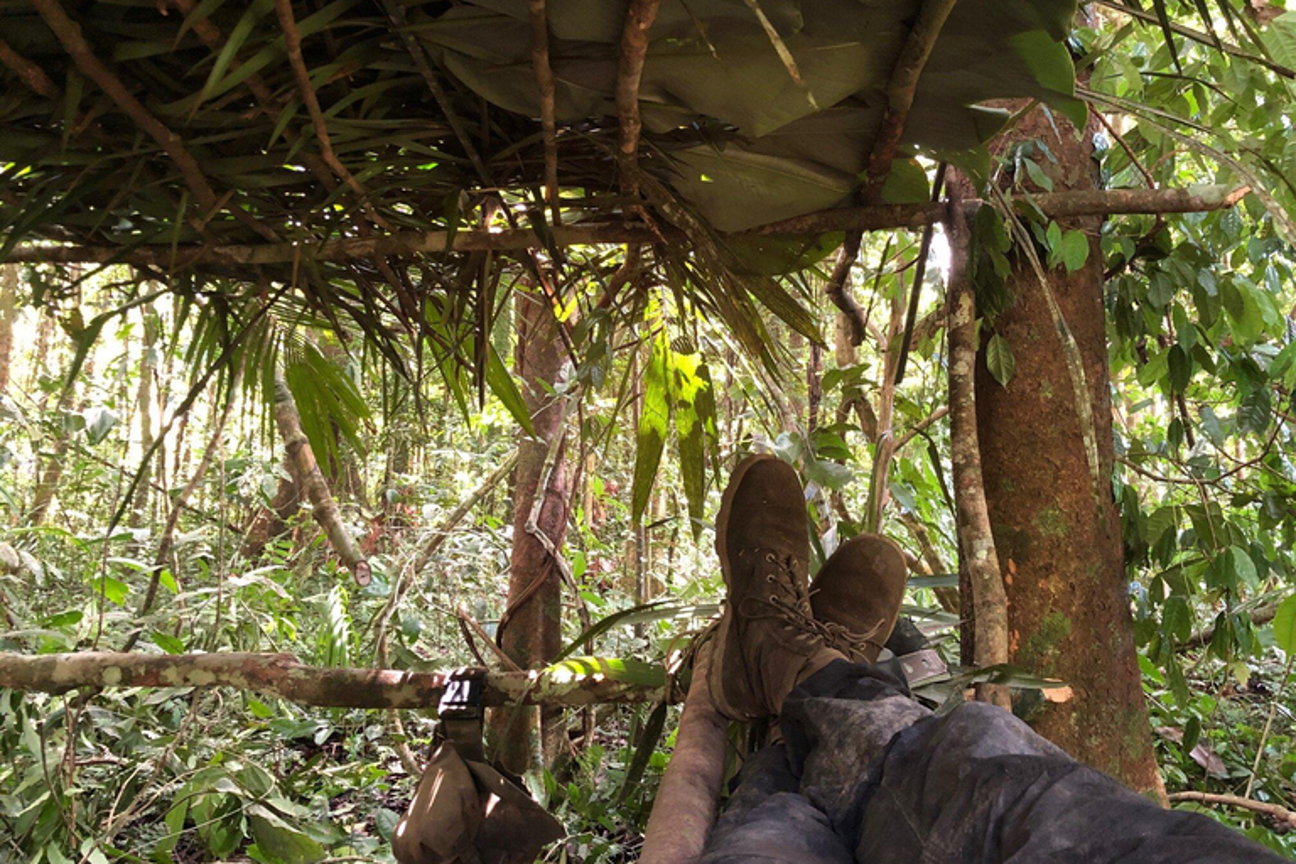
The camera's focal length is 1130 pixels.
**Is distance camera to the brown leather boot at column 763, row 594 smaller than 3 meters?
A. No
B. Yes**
B.

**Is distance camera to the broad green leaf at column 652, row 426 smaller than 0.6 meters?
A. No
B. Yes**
A.

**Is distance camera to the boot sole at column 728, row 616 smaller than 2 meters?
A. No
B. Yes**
B.

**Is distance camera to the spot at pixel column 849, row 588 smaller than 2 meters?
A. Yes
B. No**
A.

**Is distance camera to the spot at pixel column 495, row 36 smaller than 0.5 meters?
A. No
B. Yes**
A.

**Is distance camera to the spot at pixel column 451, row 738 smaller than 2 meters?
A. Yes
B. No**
A.

